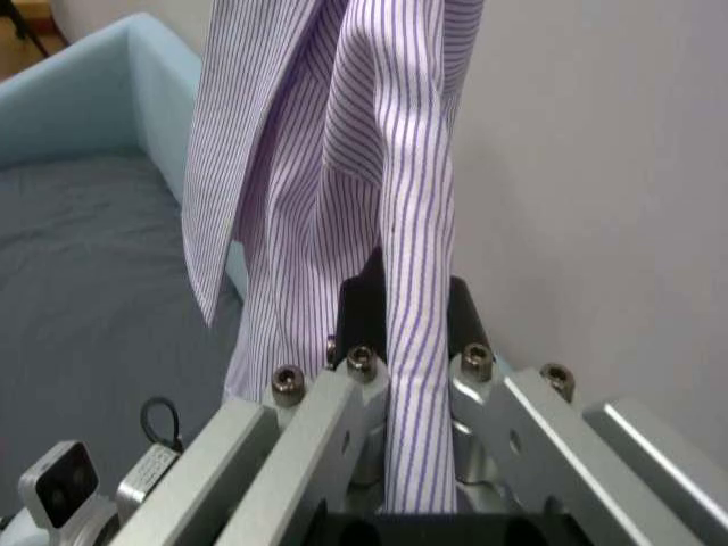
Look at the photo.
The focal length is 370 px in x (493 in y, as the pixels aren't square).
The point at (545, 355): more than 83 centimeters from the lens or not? no
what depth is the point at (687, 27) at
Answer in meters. around 0.374 meters
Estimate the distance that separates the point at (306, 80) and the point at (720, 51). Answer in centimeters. around 45.2 centimeters
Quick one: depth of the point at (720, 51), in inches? around 14.4 inches
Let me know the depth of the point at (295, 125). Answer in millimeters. around 155 millimeters
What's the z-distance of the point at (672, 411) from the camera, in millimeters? around 477 millimeters
